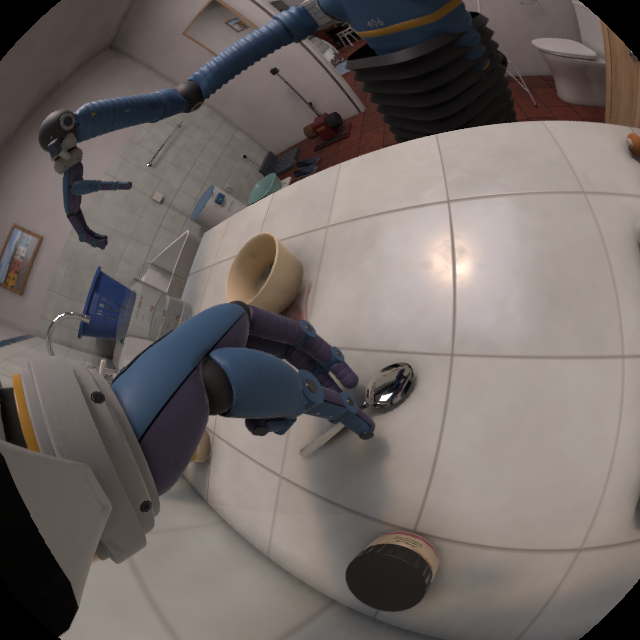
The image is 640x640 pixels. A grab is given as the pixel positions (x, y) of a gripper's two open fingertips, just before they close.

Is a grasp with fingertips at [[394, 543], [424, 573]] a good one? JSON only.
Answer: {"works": false, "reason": "too_narrow"}

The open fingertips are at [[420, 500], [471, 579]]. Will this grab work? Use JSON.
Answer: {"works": false, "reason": "slips"}

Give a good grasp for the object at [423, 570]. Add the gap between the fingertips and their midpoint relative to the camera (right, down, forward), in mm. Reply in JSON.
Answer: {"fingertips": [[356, 541], [443, 584]], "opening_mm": 86, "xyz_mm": [63, 195, 121]}

